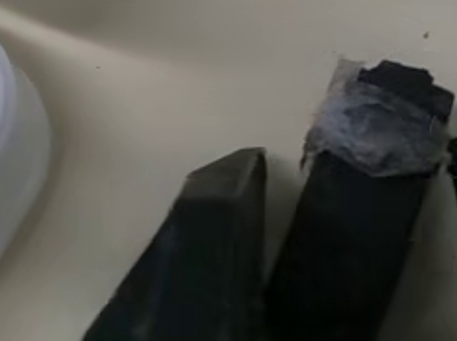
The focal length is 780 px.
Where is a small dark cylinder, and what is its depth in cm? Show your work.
Location: (359, 212)
Edge pixels: (301, 194), (413, 237)
Apparent size = sqrt((413 - 301)^2 + (237 - 194)^2) = 120 px
Actual size ≈ 1.5 cm
Depth = focal length * actual size / apparent size = 780 * 1.5 / 120 = 9.8 cm
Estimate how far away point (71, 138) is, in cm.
11.1
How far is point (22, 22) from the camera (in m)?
0.118
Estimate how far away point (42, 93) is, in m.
0.114
